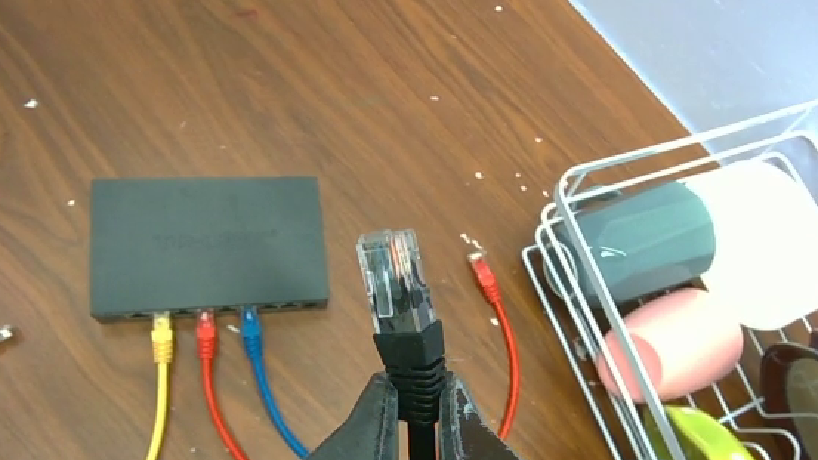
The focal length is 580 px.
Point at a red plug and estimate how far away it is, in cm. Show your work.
Pixel: (207, 333)
Opposite edges: (206, 309), (206, 360)
Size in the image = 360 - 309 = 51 px
Physical size ~ 3.5 cm
Depth = focal length * physical size / size in the image = 580 * 3.5 / 51 = 39.8 cm
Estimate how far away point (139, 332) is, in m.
0.409
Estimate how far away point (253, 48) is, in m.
0.496
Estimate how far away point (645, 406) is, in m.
0.392
